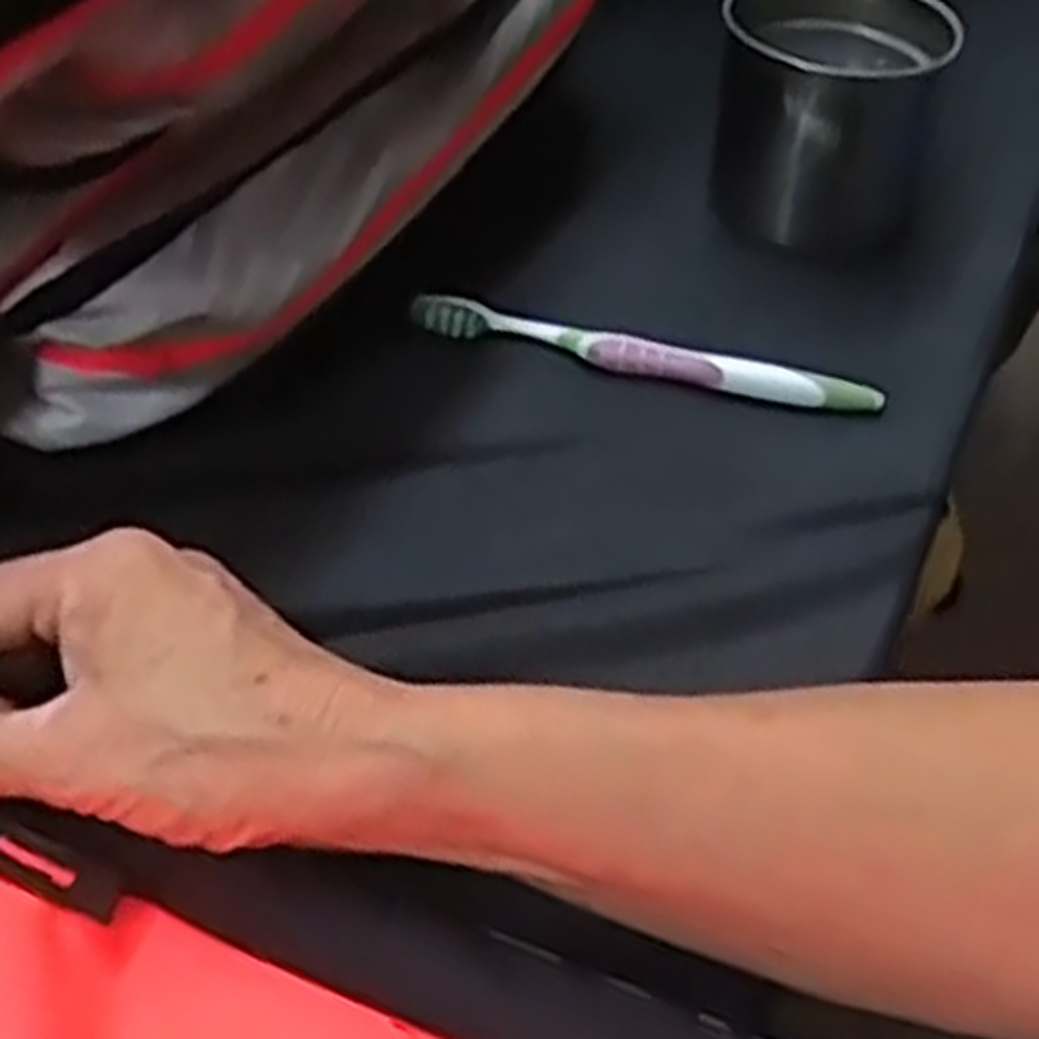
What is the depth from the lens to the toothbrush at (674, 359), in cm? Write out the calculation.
Opposite edges: (407, 309), (885, 410)
Real size across the line of sight ≈ 19.1 cm
Size in pixels = √((885 - 407)² + (410 - 309)²) = 489 px
Focal length ≈ 1400 px
Depth = focal length · real size / size in pixels = 1400 · 19.1 / 489 = 54.7 cm
